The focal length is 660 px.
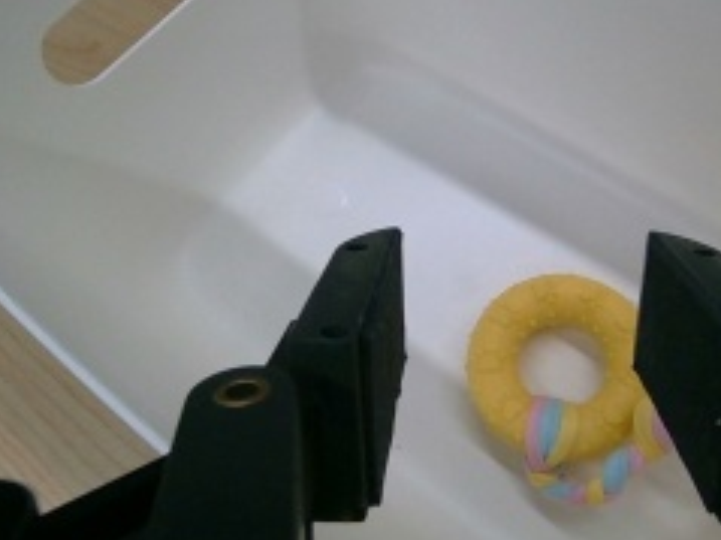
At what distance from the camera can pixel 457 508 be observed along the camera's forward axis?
237 millimetres

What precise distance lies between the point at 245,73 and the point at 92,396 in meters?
0.15

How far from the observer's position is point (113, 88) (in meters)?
0.25

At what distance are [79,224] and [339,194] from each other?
0.10m

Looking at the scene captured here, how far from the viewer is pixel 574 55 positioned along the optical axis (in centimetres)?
23.7

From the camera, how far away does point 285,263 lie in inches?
11.51

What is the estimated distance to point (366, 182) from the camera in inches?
11.81

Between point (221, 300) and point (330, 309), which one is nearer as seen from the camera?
point (330, 309)

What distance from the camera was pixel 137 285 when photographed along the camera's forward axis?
0.28 meters

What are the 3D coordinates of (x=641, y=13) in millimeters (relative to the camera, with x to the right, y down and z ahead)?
(91, -84, 201)

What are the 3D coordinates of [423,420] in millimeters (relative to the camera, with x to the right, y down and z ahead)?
(25, 58, 253)

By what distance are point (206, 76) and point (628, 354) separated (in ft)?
0.64

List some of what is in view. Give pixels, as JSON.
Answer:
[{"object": "yellow ring toy", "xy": [505, 354]}]

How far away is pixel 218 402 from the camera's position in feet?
0.24

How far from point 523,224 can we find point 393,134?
0.08m

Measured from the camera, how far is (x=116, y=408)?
119mm

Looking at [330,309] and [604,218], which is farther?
[604,218]

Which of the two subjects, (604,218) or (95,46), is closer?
(604,218)
